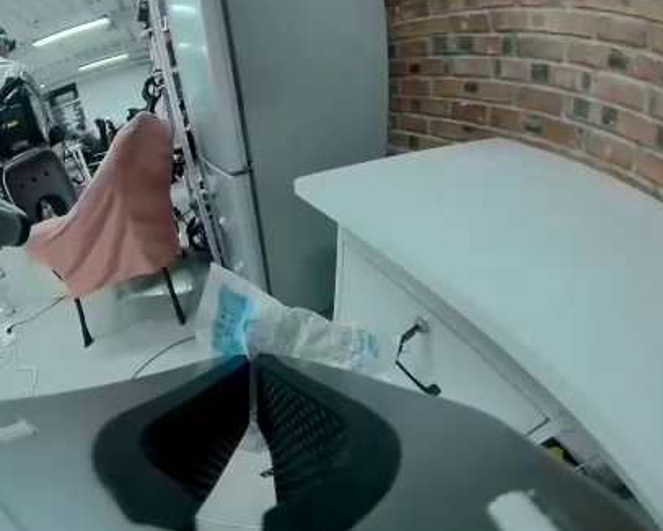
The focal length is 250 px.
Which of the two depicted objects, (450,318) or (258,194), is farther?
(258,194)

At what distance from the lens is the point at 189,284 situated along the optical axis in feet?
3.984

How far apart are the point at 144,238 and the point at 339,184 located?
2.740ft

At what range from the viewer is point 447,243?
20.1cm

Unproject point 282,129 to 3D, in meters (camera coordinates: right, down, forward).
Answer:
(-0.107, -0.336, 0.547)

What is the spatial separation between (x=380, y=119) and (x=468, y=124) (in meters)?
0.265

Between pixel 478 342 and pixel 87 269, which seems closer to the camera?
pixel 478 342

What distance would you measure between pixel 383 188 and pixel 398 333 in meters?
0.179

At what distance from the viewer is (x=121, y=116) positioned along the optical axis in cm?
346.6

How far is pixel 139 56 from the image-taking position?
303.6 cm

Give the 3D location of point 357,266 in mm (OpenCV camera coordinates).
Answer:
(36, 1, 353)

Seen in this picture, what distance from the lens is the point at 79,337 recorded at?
2.675 feet

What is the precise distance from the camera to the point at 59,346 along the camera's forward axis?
0.748 m

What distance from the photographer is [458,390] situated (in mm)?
258

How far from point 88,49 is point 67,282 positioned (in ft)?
19.006

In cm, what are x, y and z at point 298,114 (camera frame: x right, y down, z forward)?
(-6.5, -37.7, 55.3)

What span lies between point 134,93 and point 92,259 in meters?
5.617

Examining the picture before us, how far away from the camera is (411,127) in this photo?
30.52 inches

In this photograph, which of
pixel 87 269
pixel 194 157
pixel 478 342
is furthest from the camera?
pixel 194 157

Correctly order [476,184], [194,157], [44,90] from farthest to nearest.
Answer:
[44,90] → [194,157] → [476,184]

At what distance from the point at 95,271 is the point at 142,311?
400 millimetres

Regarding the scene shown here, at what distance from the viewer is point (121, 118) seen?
11.427 ft

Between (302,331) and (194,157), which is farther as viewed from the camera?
(194,157)
